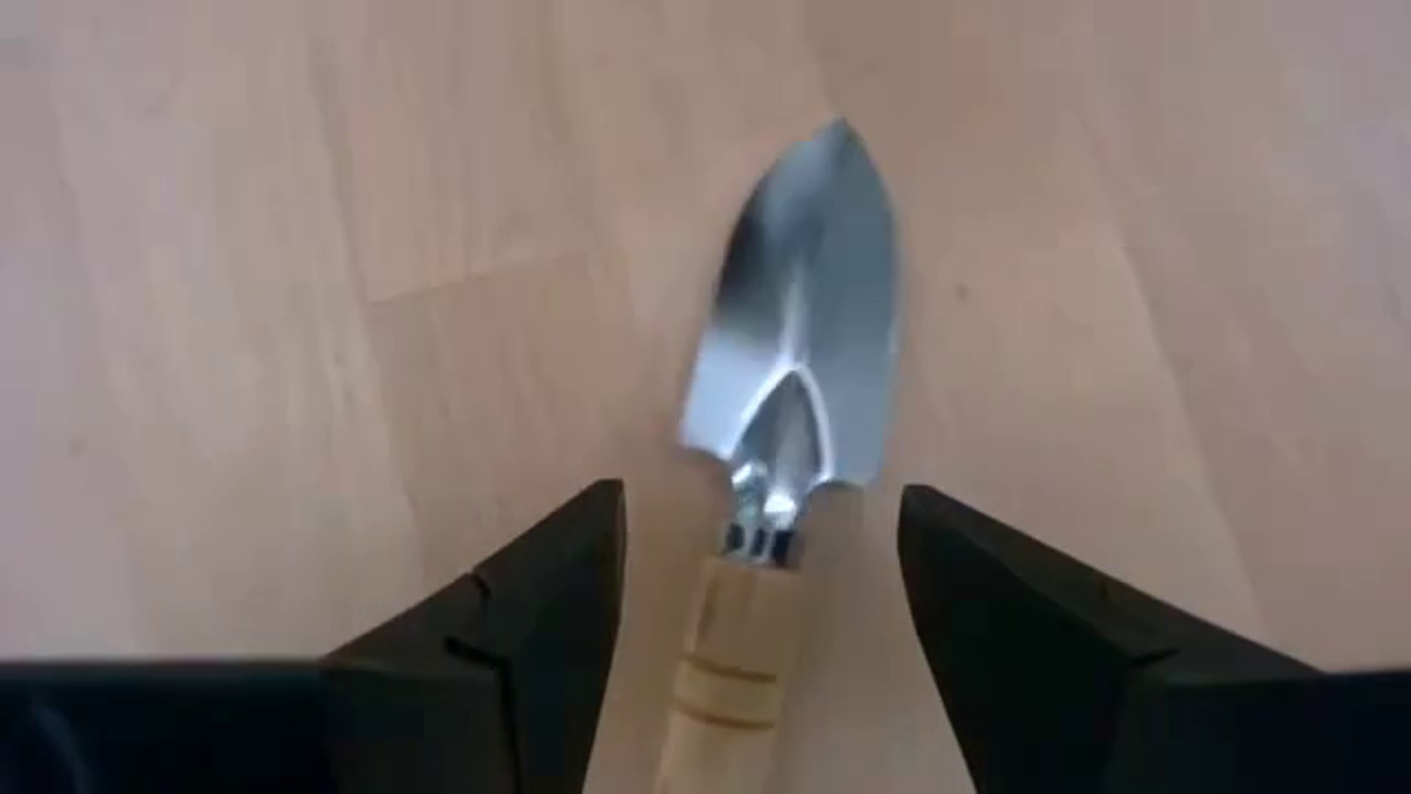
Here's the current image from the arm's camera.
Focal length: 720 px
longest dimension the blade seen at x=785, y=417 7.3 centimetres
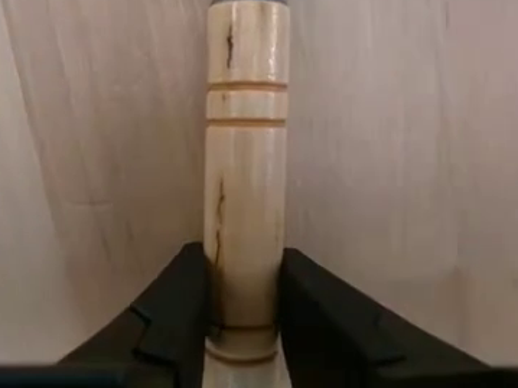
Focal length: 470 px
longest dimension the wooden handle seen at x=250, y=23 7.1 centimetres
